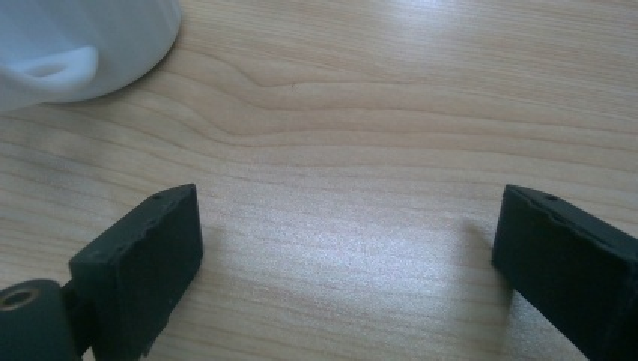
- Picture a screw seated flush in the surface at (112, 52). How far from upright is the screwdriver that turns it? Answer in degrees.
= 90
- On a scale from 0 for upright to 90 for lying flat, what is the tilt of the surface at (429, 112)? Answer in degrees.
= 90
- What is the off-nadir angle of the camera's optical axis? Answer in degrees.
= 26
